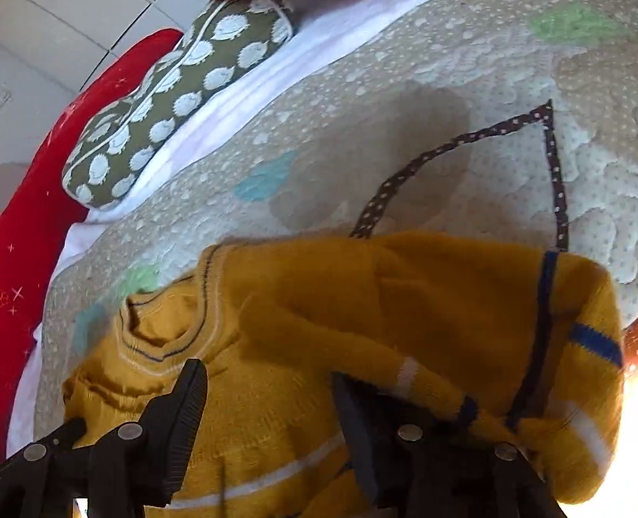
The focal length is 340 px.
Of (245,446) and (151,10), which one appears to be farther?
(151,10)

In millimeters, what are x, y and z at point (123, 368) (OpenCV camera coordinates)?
(-150, 85, 218)

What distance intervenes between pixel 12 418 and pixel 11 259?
346 mm

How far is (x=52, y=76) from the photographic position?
1436mm

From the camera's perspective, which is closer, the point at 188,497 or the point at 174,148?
the point at 188,497

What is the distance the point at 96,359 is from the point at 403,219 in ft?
0.920

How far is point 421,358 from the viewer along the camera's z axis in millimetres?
107

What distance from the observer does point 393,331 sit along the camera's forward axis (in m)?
0.115

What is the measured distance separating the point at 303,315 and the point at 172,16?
200.3 centimetres

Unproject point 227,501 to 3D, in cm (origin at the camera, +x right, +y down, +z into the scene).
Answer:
(-3.4, 10.0, 10.8)

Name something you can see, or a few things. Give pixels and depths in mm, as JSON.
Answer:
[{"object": "sweater", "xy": [385, 318], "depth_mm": 118}]

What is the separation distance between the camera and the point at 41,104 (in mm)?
1357

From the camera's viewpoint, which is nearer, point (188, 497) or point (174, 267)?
point (188, 497)

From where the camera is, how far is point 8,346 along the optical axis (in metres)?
0.423

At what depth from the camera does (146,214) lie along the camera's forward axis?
0.321 metres

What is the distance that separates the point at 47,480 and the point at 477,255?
0.144m

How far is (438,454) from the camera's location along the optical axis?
6.5 centimetres

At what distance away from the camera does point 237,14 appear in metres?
0.305
